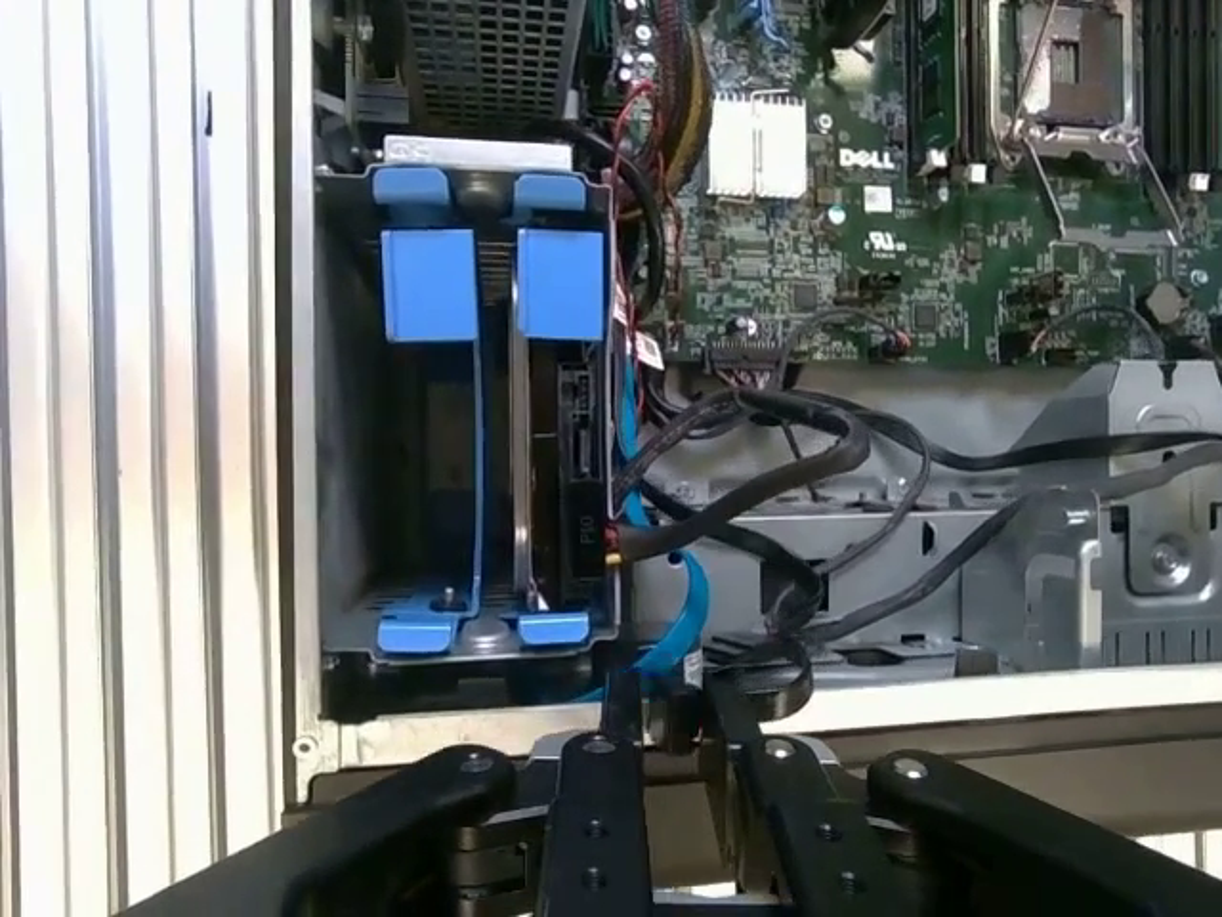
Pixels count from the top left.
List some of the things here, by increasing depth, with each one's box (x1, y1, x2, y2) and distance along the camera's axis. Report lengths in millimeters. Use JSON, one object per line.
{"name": "blue SATA cable", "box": [619, 367, 710, 676], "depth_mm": 181}
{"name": "black RAM slot", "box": [558, 365, 607, 606], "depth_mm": 185}
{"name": "silver heat sink", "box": [401, 0, 586, 138], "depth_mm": 239}
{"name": "black cable", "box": [531, 120, 666, 317], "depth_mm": 242}
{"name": "black cable", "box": [640, 480, 825, 604], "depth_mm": 246}
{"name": "black cable", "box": [817, 394, 1222, 474], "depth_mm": 272}
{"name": "black cable", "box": [769, 308, 901, 388], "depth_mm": 325}
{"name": "black RAM slot", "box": [962, 0, 993, 162], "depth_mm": 335}
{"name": "green motherboard", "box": [655, 0, 1222, 367], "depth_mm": 347}
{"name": "CPU socket", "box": [987, 0, 1182, 248], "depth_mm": 351}

